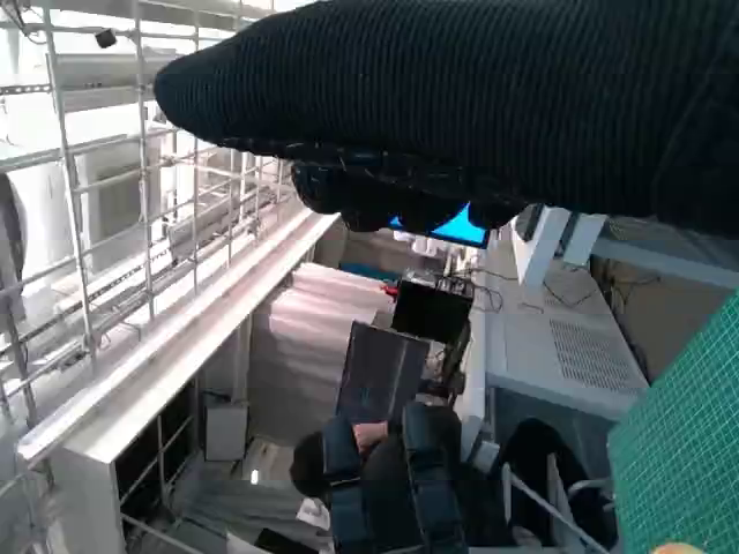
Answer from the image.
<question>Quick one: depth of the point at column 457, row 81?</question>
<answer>6.1 centimetres</answer>
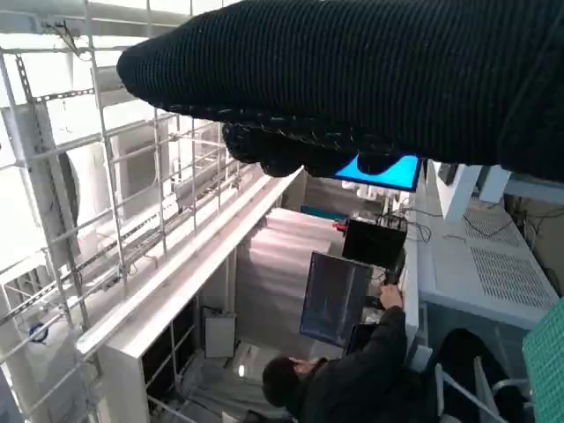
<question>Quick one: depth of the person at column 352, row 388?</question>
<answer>112.2 centimetres</answer>
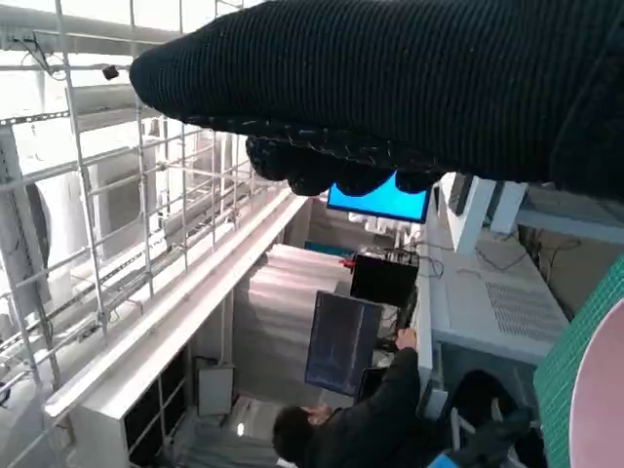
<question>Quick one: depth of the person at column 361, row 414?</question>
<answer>125.5 centimetres</answer>
